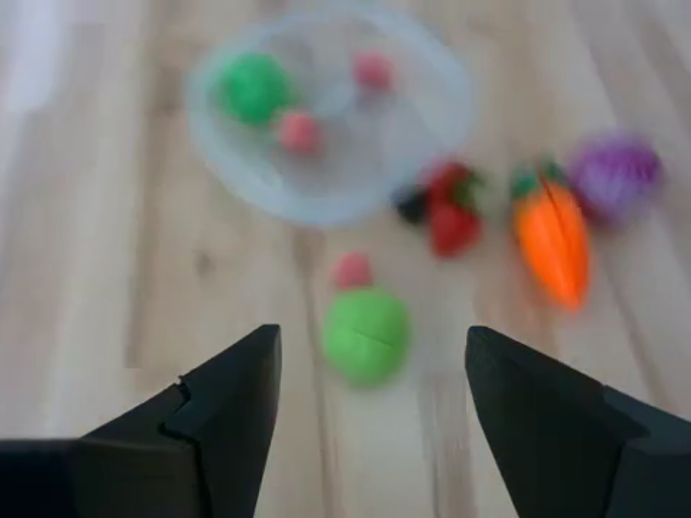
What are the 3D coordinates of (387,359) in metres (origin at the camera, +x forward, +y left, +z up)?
(0.238, -0.021, -0.051)

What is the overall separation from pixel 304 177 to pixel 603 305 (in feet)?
0.691

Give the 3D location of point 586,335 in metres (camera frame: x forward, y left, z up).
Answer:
(0.273, -0.140, -0.045)

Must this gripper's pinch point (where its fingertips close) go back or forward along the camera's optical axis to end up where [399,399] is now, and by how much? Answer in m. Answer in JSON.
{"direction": "forward", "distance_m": 0.144}

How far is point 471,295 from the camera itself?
0.937 ft

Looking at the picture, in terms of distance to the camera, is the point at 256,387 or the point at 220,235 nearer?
the point at 256,387

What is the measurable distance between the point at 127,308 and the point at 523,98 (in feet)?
1.096

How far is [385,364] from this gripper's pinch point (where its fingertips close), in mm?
134

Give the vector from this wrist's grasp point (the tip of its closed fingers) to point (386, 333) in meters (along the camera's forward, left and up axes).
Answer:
(0.128, -0.014, -0.017)

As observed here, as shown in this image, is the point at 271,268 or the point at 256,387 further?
the point at 271,268

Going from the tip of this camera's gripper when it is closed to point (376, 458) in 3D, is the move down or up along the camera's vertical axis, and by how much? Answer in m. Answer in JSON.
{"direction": "down", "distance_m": 0.082}

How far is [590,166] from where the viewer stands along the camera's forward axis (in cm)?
28.2

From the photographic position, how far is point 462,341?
0.887 feet

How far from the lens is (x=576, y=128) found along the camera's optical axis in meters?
0.361

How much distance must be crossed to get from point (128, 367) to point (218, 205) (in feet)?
0.404

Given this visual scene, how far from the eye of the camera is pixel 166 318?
27.9 cm

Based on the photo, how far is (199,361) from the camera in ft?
0.868

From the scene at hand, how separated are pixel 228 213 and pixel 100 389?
0.135 m

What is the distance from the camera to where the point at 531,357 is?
87mm

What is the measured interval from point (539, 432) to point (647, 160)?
0.835 feet

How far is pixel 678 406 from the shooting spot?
0.825 feet

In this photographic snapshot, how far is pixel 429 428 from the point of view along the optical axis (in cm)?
24.5

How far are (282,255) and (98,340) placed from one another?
122mm

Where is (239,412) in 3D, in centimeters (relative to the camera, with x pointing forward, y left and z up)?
(7.3, 1.7, -2.4)

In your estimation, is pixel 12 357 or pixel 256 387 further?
pixel 12 357
